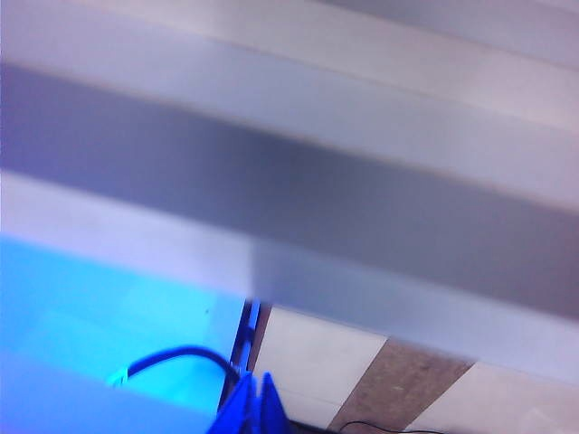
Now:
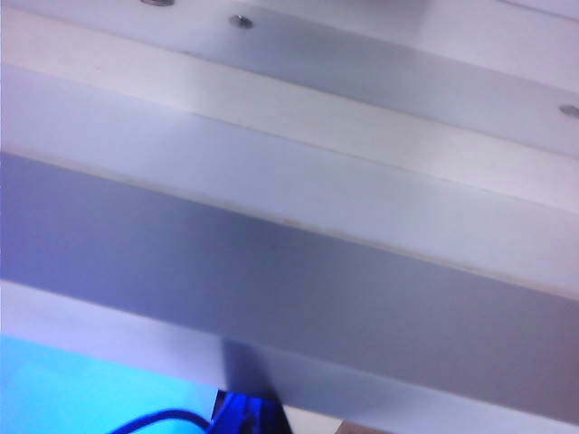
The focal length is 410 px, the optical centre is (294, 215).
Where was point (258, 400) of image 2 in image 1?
on the gripper
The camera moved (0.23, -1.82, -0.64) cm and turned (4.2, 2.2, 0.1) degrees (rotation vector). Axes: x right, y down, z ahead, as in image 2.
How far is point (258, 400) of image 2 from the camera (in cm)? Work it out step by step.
Match in image 1: it moves with the camera, so can't triangulate
Estimated depth ≈ 8.7 cm
